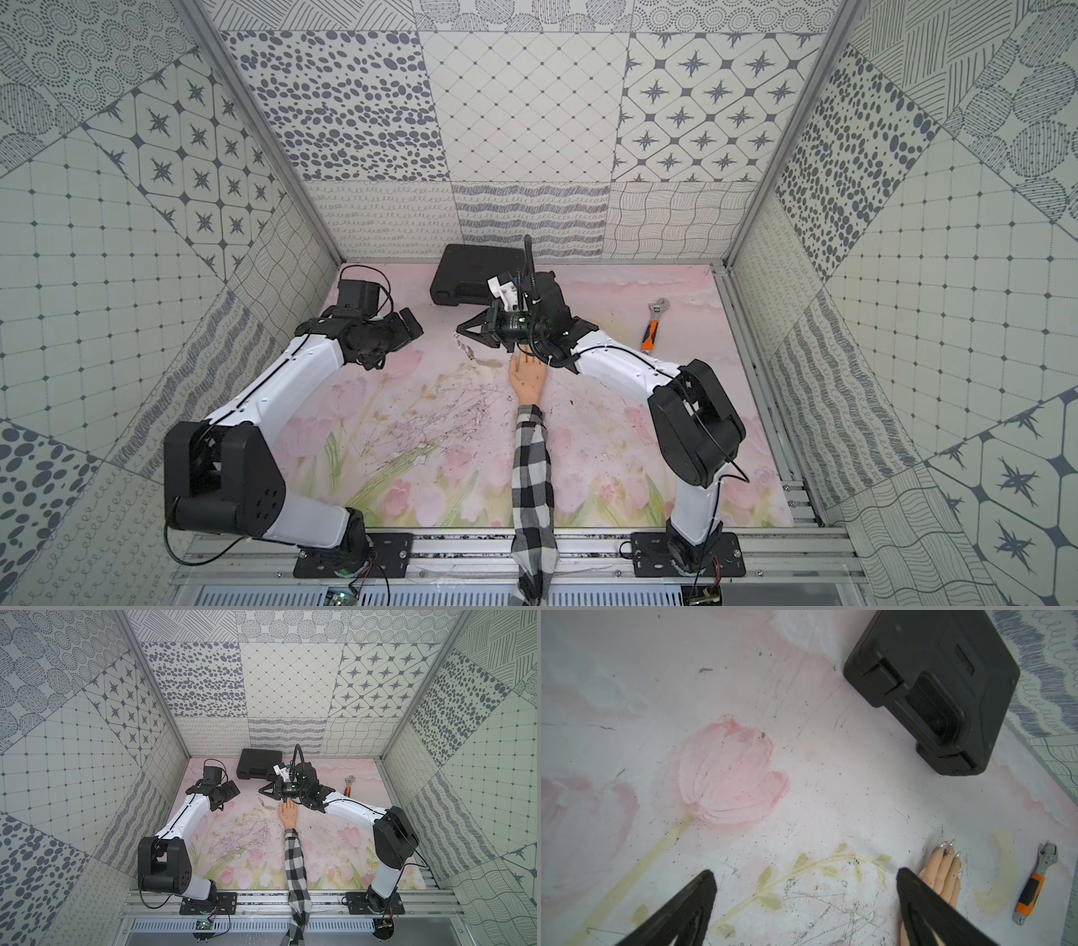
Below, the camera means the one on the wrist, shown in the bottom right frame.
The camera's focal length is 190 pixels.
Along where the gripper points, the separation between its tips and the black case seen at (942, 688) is 187 mm.
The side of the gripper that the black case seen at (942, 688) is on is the right.
